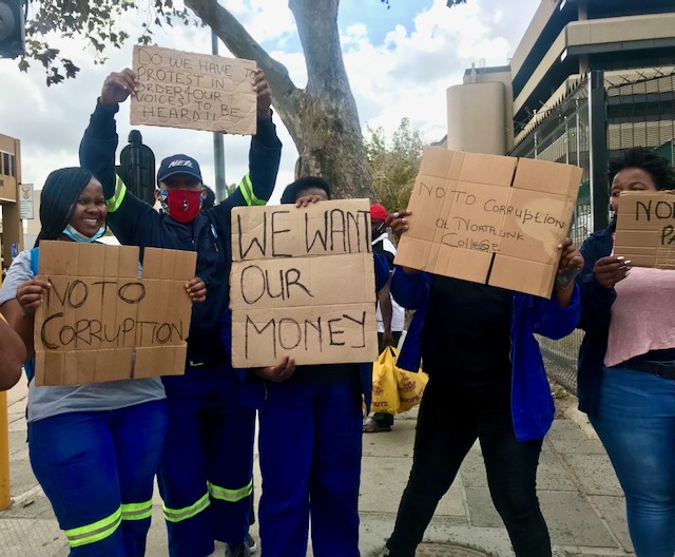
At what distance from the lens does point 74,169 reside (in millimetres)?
2322

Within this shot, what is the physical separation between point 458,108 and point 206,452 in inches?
1411

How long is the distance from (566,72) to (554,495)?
31.8 metres

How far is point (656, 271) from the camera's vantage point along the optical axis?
2256 mm

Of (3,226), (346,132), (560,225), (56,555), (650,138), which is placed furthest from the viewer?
(3,226)

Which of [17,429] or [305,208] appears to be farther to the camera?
[17,429]

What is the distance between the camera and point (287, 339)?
7.50 feet

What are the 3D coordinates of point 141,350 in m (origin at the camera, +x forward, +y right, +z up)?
(2.23, -0.78, -0.29)

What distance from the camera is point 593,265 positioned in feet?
8.12

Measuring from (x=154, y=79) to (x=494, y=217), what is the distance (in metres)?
1.74

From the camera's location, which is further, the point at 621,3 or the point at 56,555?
the point at 621,3

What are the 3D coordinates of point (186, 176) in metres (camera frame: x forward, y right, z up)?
(2.80, -0.76, 0.51)

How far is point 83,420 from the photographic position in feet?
6.81

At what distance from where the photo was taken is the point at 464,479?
4027mm

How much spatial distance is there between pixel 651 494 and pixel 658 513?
0.08 metres

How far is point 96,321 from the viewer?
2160mm

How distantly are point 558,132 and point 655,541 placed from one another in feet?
15.8

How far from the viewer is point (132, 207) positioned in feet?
9.04

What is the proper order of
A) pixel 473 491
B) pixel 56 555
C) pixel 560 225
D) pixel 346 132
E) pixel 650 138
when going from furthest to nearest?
pixel 346 132 → pixel 650 138 → pixel 473 491 → pixel 56 555 → pixel 560 225

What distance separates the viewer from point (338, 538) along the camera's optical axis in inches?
97.5

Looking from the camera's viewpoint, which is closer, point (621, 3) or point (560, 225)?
point (560, 225)

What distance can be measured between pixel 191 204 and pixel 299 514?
1.56 meters

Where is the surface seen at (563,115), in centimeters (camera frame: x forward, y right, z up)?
(592, 240, 173)
